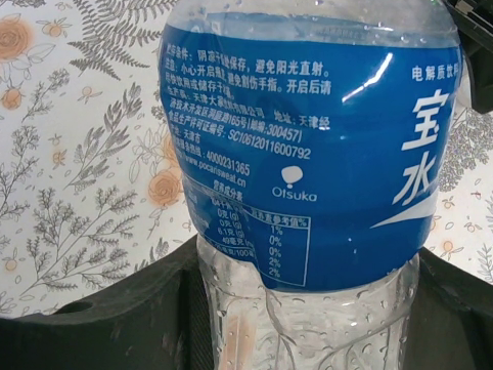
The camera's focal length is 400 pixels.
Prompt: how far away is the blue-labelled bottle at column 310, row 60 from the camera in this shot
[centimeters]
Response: 5.8 cm

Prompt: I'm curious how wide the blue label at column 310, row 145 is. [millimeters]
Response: 51 mm

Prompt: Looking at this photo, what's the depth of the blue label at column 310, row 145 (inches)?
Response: 2.5 in

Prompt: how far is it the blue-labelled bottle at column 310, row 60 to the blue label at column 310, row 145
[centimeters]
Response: 1.3 cm

